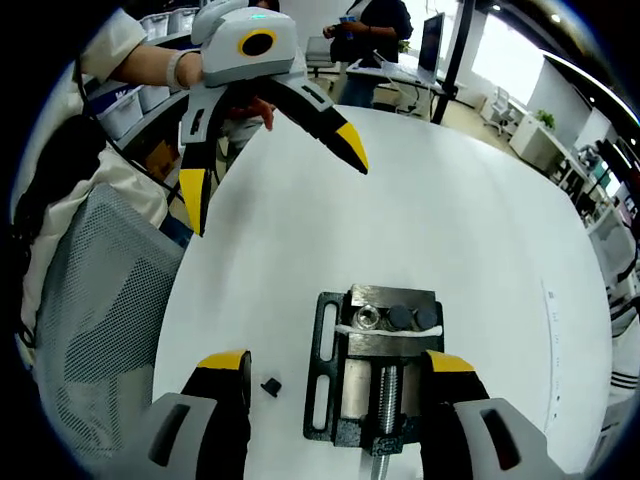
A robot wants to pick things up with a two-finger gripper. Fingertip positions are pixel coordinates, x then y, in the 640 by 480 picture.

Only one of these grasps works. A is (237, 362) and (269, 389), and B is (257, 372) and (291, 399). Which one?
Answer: B

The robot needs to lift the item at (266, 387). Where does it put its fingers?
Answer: [[263, 399], [284, 372]]

